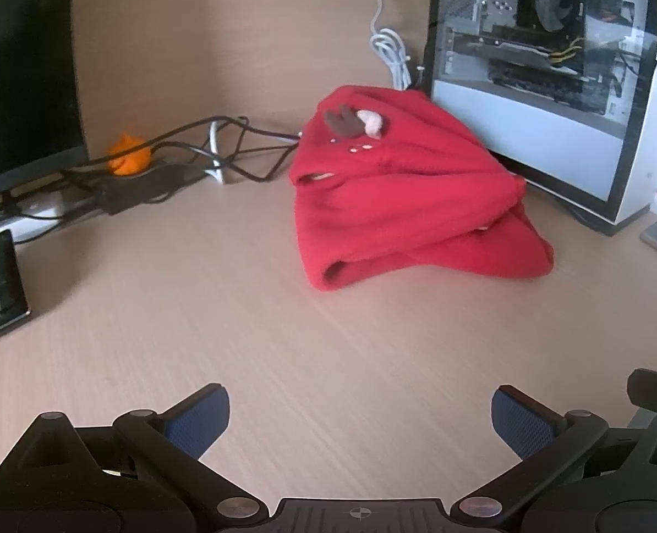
true distance the spot at pixel (x=171, y=193) to the spot at pixel (x=174, y=487)	42.9 cm
distance camera to the spot at pixel (x=171, y=193)	44.5 cm
the spot at pixel (x=559, y=481) distance to camera	6.0 cm
distance camera to the spot at pixel (x=636, y=256)	34.4 cm
nearest to cam (the spot at pixel (x=273, y=353)|the spot at pixel (x=174, y=487))	The spot at pixel (x=174, y=487)
line length the spot at pixel (x=636, y=256) to the spot at pixel (x=230, y=506)	45.3 cm
line length the spot at pixel (x=160, y=227) to the spot at pixel (x=559, y=481)	38.8 cm
